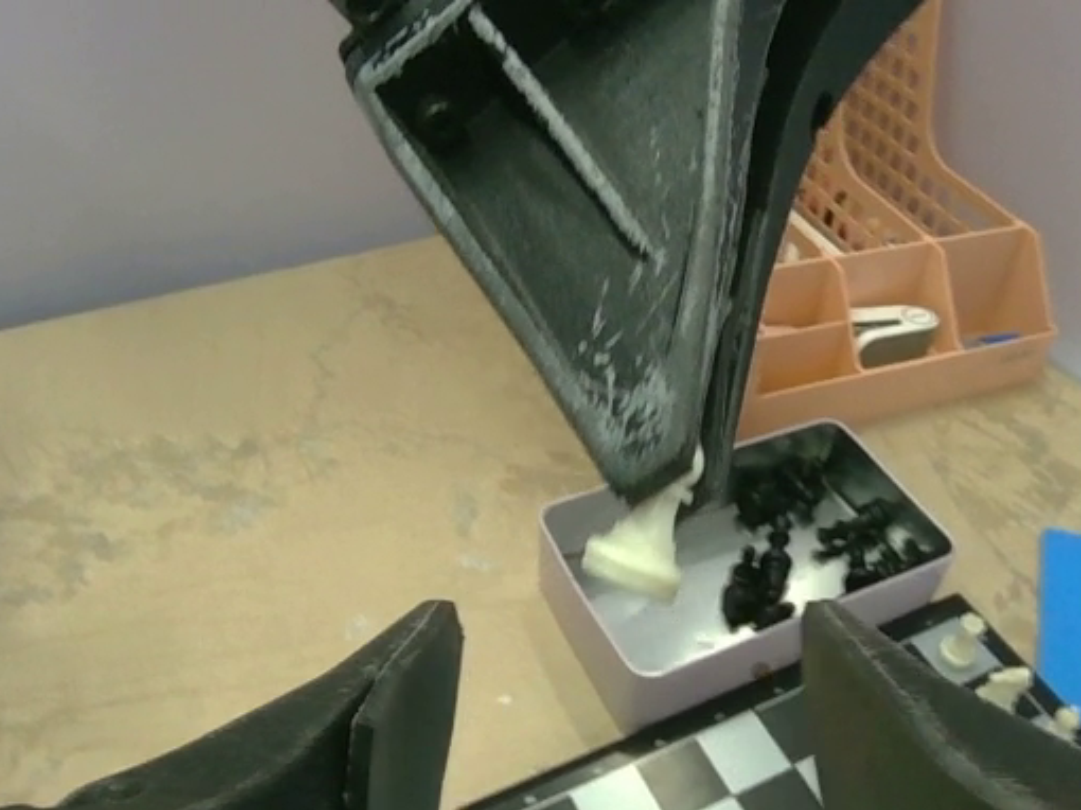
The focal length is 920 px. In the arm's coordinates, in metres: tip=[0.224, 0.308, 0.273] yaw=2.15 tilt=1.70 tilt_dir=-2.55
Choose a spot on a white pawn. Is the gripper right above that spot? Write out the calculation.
White pawn: pixel (961, 645)
Spot straight below the gripper: (628, 617)
Error right in the picture ≈ 0.178 m
Error up in the picture ≈ 0.187 m, ignoring height (the point only appears below the landing spot because of the viewpoint)
Picture right, in the arm's axes = (cos(yaw), sin(yaw)) = (cos(2.15), sin(2.15)) = (-0.547, 0.837)
Picture up, in the arm's axes = (-sin(yaw), cos(yaw)) = (-0.837, -0.547)
Move = error right × picture right + error up × picture up = 0.178 × (-0.547, 0.837) + 0.187 × (-0.837, -0.547) = (-0.254, 0.047) m
New position = tip + move = (0.224, 0.308) + (-0.254, 0.047) = (-0.030, 0.355) m
Distance to move = √((-0.254)² + 0.047²) = 0.258 m
Lined up (within 0.02 m)? 0.258 ≥ 0.02, so no
